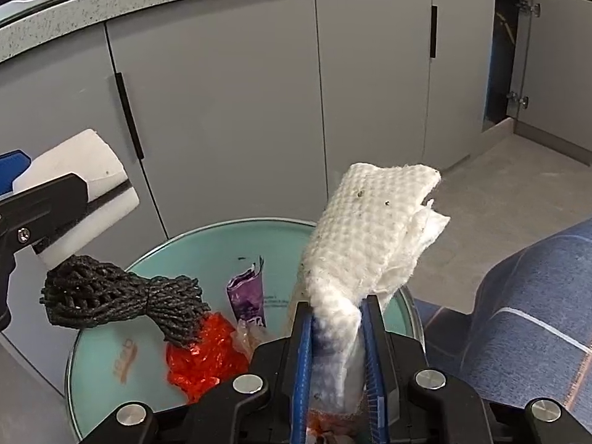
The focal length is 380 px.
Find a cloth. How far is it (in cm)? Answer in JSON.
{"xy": [372, 232], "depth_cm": 12.5}
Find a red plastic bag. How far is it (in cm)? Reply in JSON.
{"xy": [211, 360], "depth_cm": 26.6}
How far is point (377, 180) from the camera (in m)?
0.141
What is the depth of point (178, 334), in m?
0.245
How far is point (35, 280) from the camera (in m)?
0.505
